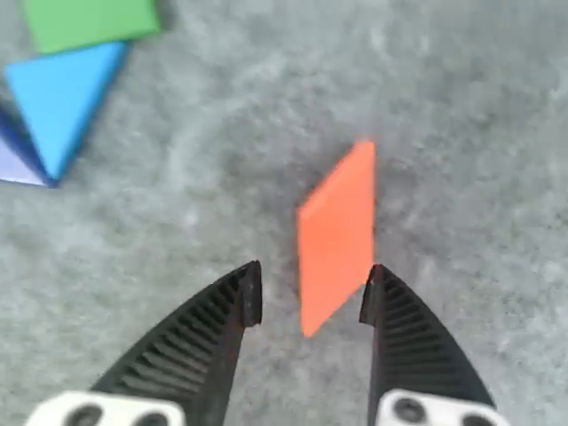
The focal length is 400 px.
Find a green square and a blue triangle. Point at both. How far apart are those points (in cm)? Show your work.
Green square: at (62, 24), depth ≈ 11.7 cm
Blue triangle: at (58, 89), depth ≈ 12.3 cm
Offset in the image plane ≈ 1.8 cm
Depth offset = 12.3 - 11.7 = 0.6 cm
Straight-line distance = √(offset in the image plane² + depth offset²) = √(1.8² + 0.6²) = 1.9 cm
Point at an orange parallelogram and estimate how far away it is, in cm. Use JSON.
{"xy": [335, 217], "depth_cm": 14.0}
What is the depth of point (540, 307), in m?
0.17
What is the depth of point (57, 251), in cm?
14.3
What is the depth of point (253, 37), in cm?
13.1
